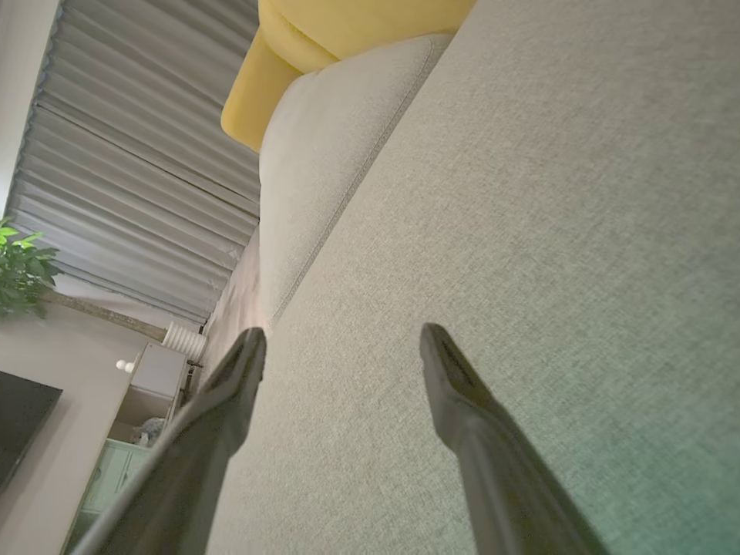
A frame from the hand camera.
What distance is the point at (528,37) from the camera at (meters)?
0.249 meters
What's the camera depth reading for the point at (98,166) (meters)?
3.217 meters
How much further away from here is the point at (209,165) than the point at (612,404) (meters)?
3.340 meters
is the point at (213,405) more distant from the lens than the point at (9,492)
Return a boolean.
false
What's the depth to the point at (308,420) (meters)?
0.262 meters
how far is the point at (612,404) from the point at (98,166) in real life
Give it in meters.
4.093 meters
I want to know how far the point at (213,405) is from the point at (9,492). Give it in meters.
2.849 meters
